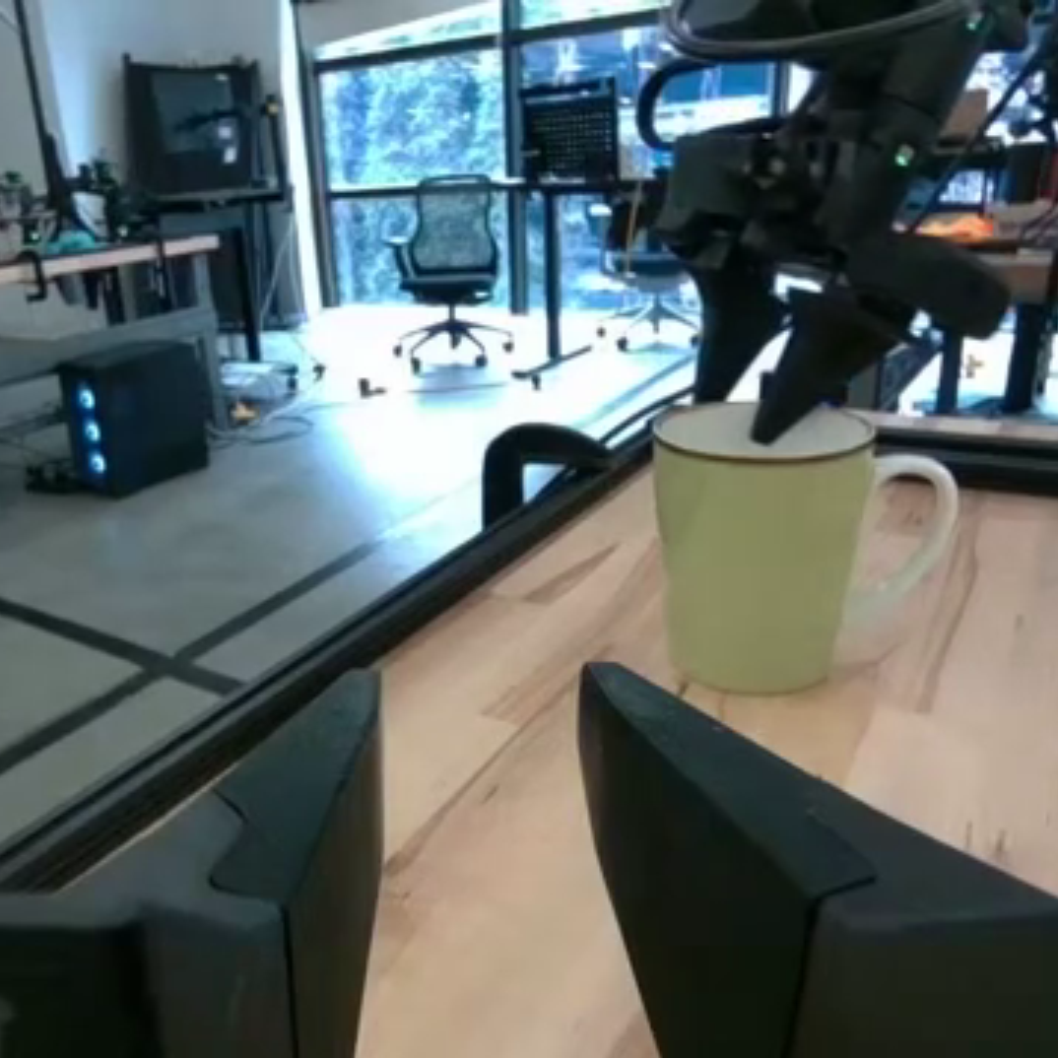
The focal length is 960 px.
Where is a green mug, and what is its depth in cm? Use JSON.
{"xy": [755, 503], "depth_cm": 40.0}
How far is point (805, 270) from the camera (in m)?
0.439
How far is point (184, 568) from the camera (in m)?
2.800
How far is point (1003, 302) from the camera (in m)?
0.379
